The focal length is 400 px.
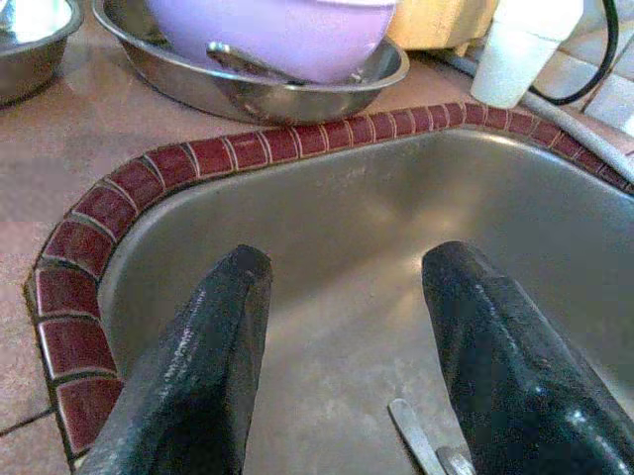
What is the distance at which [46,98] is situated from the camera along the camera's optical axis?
7.36 inches

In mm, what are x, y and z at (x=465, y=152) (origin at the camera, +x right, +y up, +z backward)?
(111, 59, -294)

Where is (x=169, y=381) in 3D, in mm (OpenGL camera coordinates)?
(-21, -22, -58)

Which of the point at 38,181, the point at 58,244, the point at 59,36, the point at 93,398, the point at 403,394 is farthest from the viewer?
the point at 403,394

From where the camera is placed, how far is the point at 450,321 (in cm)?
8.6

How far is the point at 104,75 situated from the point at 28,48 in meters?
0.058

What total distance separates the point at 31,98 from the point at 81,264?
111 millimetres

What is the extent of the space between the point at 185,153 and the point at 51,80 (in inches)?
3.54

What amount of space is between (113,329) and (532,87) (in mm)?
363

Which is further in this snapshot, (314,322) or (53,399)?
(314,322)

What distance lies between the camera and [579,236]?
0.920ft

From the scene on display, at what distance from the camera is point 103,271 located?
0.432 ft

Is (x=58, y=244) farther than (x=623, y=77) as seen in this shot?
No

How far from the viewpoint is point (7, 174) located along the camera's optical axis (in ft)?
0.472

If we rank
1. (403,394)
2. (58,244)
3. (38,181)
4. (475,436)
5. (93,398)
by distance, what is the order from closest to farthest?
(475,436)
(93,398)
(58,244)
(38,181)
(403,394)

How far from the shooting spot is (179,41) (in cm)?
19.1

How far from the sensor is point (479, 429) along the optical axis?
71 mm

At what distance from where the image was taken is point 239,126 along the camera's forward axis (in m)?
0.203

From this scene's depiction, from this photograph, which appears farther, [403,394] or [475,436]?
[403,394]

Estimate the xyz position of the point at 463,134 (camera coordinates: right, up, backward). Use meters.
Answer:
(0.108, 0.072, -0.288)

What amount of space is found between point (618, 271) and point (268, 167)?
0.813ft

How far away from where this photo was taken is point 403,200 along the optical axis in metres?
0.301

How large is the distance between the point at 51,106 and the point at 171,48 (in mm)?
65
